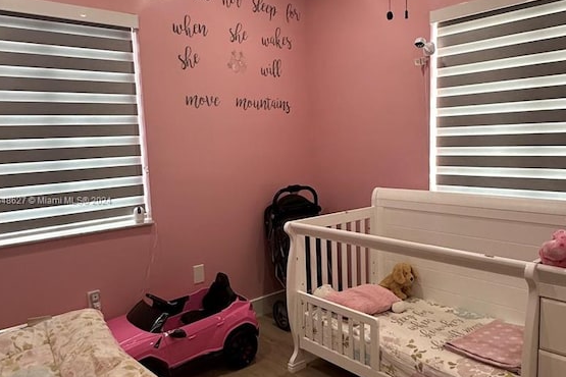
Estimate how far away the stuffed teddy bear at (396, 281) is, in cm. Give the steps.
Edge pixels: (385, 276), (413, 295)
Actual span ~ 20.5 cm
Span in the image = sqrt((413 - 385)**2 + (295 - 276)**2) = 34 px
Focal length ~ 470 px
Depth = focal length * actual span / span in the image = 470 * 20.5 / 34 = 283.4 cm
